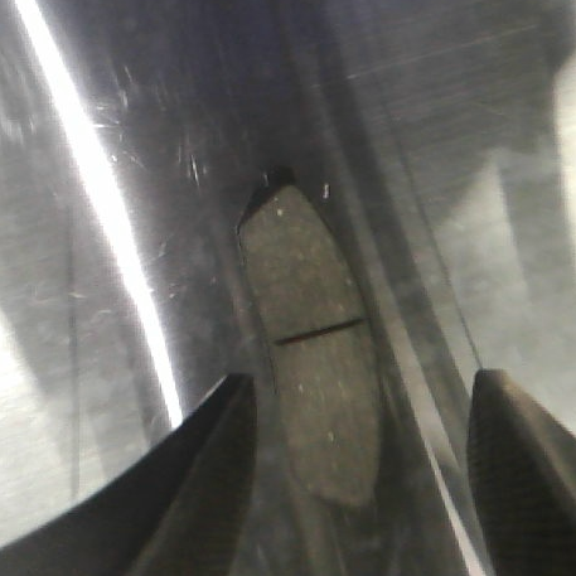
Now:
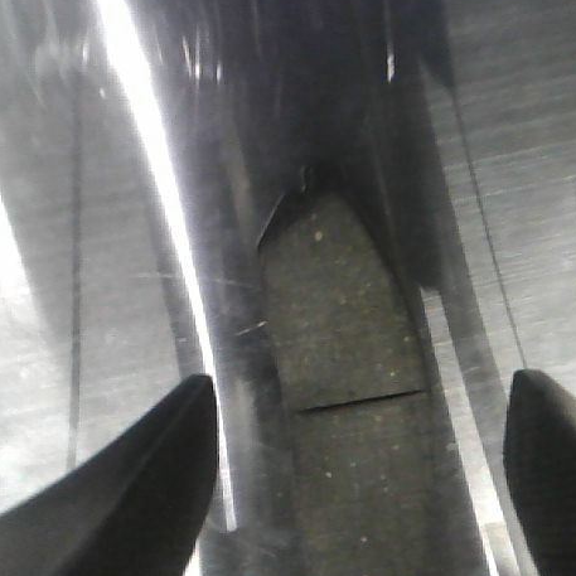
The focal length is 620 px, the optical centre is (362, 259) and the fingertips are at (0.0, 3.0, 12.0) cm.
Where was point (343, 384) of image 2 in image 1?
[306, 318]
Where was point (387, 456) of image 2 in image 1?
[343, 370]
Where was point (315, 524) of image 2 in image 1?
[294, 428]
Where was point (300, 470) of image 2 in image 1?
[279, 386]
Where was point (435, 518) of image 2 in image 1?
[384, 419]
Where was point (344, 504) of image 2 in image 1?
[314, 410]
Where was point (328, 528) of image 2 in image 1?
[304, 430]
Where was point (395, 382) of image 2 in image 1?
[343, 314]
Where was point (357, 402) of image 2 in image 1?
[317, 331]
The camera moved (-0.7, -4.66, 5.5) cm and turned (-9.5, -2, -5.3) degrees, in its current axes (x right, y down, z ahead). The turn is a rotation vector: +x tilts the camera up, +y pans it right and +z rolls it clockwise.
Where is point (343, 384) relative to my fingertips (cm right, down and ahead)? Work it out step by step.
Same point in image 1: (306, 318)
Lens distortion: small
With the camera's turn undone = (306, 318) rotated by (9.5, 2, 5.3) degrees = (327, 211)
Parallax in y = 211 - 384 = -173 px
Pixels from centre = 211 - 259 = -48 px
Depth = (focal length × move down - pixels from centre × move ahead) / parallax = (620 × (-4.66) - (-48) × 5.5) / (-173) = (-2889.2 - (-264)) / (-173) = -2625.2 / (-173) = 15.2 cm
Right of the camera = (x - centre x) × depth / focal length = (343 - 362) × 15.2 / 620 = -0.5 cm
Down from the camera = (y - centre y) × depth / focal length = (384 - 259) × 15.2 / 620 = 3.1 cm
Offset = (right, down, depth) - fingertips = (-0.5, 3.1, 15.2) - (0.0, 3.0, 12.0) = (-0.5, 0.1, 3.2) cm
Between the fingers? no
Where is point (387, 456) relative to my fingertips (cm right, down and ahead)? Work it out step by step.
Same point in image 1: (343, 370)
Lens distortion: small
With the camera's turn undone = (343, 370) rotated by (9.5, 2, 5.3) degrees = (359, 265)
Parallax in y = 265 - 456 = -191 px
Pixels from centre = 265 - 259 = 6 px
Depth = (focal length × move down - pixels from centre × move ahead) / parallax = (620 × (-4.66) - 6 × 5.5) / (-191) = (-2889.2 - 33) / (-191) = -2922.2 / (-191) = 15.3 cm
Right of the camera = (x - centre x) × depth / focal length = (387 - 362) × 15.3 / 620 = 0.6 cm
Down from the camera = (y - centre y) × depth / focal length = (456 - 259) × 15.3 / 620 = 4.9 cm
Offset = (right, down, depth) - fingertips = (0.6, 4.9, 15.3) - (0.0, 3.0, 12.0) = (0.6, 1.9, 3.3) cm
Between the fingers? no
